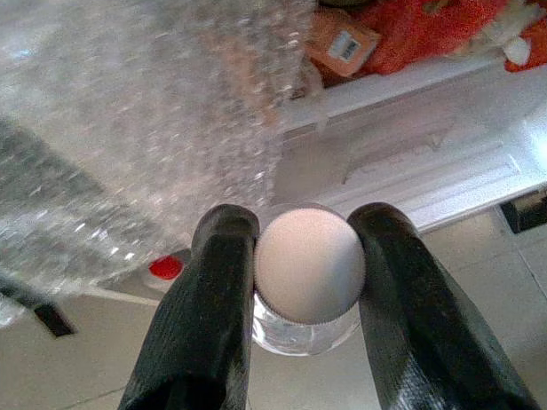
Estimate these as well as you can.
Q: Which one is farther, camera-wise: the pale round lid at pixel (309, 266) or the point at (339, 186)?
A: The point at (339, 186).
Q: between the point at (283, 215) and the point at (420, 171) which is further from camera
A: The point at (420, 171).
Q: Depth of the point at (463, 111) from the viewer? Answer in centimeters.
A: About 53.3 cm.
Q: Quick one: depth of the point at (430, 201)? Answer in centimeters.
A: About 61.1 cm.
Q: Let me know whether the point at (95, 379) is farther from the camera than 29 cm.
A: Yes.
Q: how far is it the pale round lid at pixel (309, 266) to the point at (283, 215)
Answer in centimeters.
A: About 1.4 cm.
